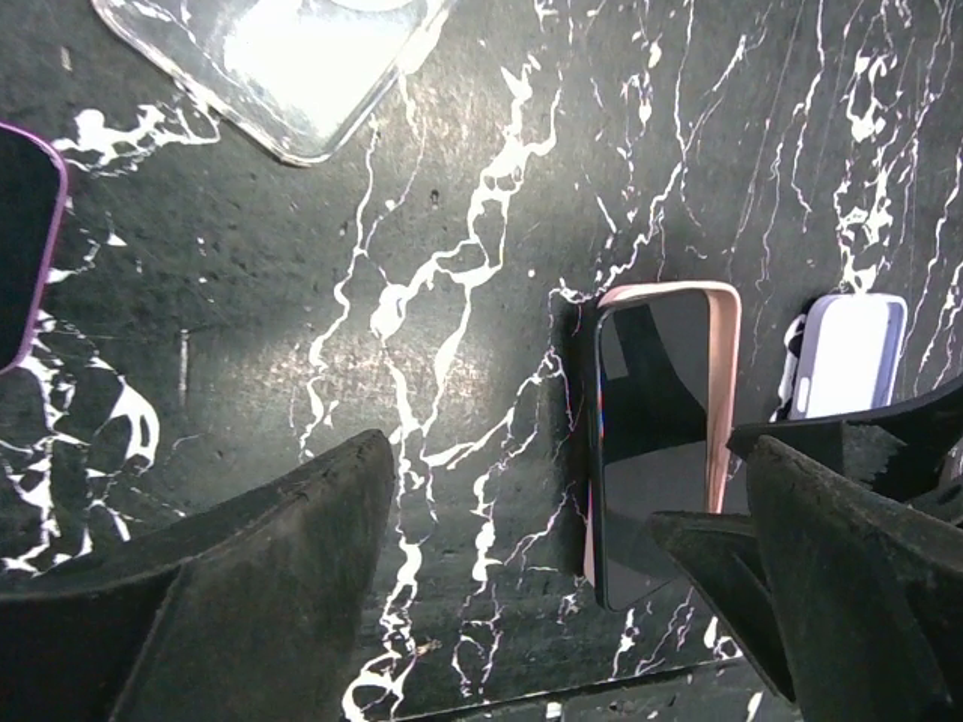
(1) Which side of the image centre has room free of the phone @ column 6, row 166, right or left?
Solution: right
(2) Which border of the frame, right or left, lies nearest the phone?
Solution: left
